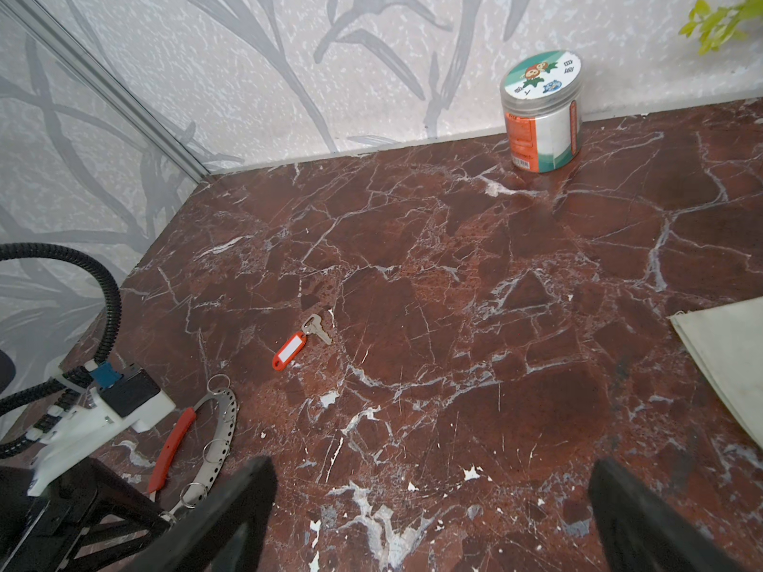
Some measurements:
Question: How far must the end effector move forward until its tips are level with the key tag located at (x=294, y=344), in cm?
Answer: 24.7

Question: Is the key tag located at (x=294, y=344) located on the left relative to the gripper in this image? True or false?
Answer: true

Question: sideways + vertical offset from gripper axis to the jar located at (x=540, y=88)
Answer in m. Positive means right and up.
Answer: [+0.116, +0.110]

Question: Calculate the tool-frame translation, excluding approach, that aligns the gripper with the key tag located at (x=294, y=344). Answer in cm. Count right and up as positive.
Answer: [-15.1, -13.5]

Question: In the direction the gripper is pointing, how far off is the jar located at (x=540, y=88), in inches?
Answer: 12.1

